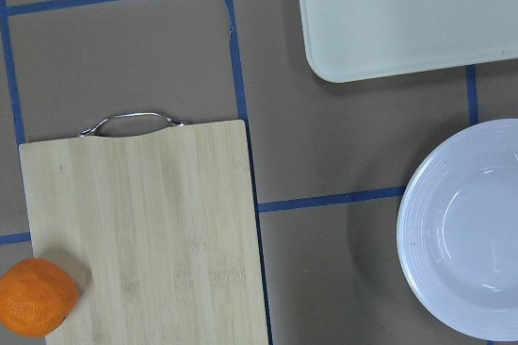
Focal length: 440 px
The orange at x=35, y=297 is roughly 7.1 cm across.
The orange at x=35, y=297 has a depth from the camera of 41.6 cm.
